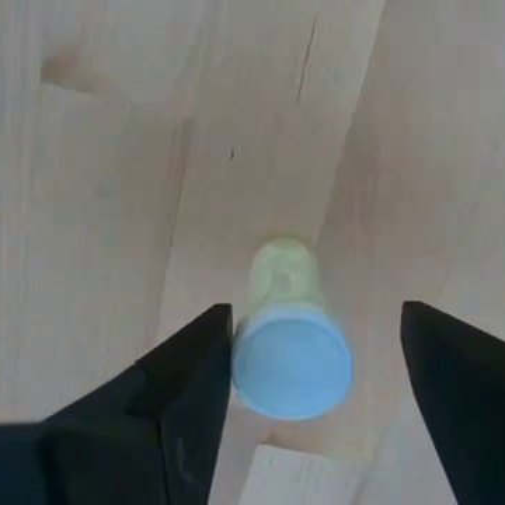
the small whitish cylindrical bottle at 292,359 left/right from fingers (inches) = 0.3 left
